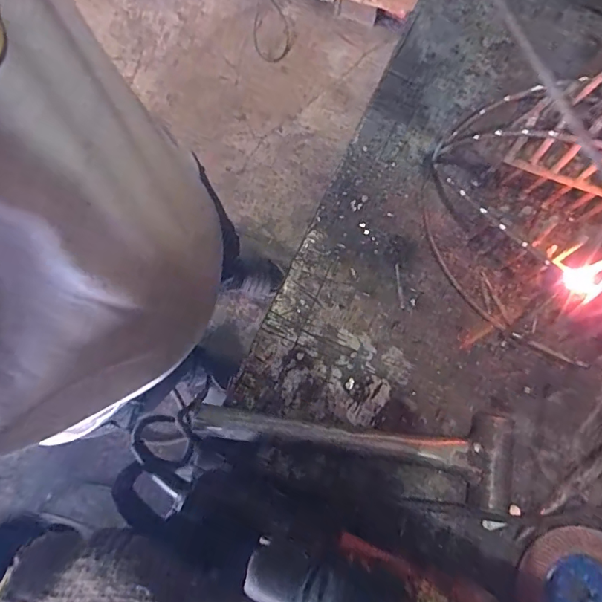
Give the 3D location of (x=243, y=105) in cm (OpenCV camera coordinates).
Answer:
(-17.3, -59.0, 143.5)

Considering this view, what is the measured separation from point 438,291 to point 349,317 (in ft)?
0.26

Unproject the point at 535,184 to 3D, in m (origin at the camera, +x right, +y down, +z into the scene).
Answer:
(0.206, -0.102, 0.419)

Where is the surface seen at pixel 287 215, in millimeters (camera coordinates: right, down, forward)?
(-37, -243, 1363)

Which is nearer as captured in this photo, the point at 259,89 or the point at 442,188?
the point at 442,188

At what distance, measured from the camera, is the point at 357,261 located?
1.348 feet

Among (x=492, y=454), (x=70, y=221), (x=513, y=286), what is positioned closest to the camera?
(x=70, y=221)

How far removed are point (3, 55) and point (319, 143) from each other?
50.56 inches

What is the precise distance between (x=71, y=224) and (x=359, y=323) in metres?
0.24

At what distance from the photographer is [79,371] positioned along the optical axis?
28.5 cm

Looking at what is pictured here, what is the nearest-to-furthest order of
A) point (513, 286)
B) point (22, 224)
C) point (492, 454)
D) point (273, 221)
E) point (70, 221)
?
point (22, 224)
point (70, 221)
point (492, 454)
point (513, 286)
point (273, 221)

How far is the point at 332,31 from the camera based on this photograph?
1489mm

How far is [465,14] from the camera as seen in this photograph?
0.45m

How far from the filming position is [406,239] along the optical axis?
41.6 centimetres

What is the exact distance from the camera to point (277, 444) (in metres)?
0.38

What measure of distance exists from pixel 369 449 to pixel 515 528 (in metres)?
0.13

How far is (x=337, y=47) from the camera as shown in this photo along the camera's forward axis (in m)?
1.47

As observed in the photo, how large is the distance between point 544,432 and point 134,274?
33.9cm

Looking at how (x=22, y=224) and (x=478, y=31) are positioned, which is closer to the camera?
(x=22, y=224)

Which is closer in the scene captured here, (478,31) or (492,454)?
(492,454)

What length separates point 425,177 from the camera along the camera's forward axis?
424 mm

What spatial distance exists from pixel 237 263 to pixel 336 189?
754 mm

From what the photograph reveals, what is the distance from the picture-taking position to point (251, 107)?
1.44 m
